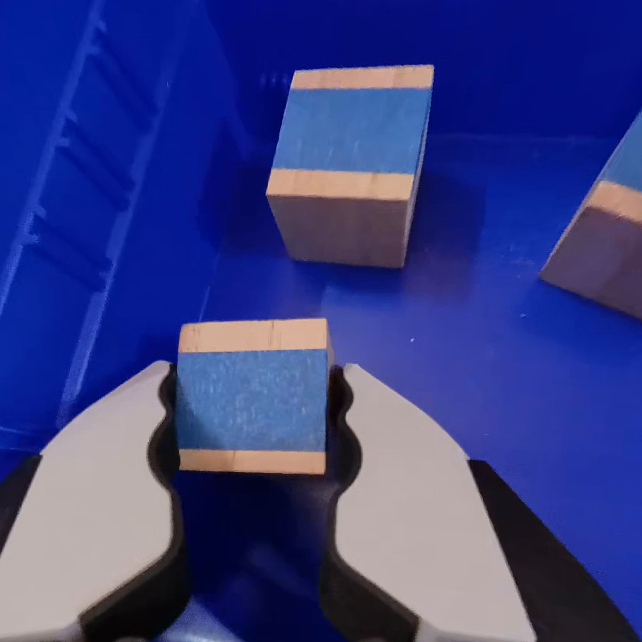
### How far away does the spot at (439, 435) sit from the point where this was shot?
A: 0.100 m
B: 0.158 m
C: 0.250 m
A

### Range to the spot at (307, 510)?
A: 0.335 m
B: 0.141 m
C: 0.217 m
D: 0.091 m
B

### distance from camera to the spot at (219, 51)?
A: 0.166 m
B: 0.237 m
A

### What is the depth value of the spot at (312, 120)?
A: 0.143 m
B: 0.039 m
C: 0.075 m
A

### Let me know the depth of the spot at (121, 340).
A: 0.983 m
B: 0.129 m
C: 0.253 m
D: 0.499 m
B

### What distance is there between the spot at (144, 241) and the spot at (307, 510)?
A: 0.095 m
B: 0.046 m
A

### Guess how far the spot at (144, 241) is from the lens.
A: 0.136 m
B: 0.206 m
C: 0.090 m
A

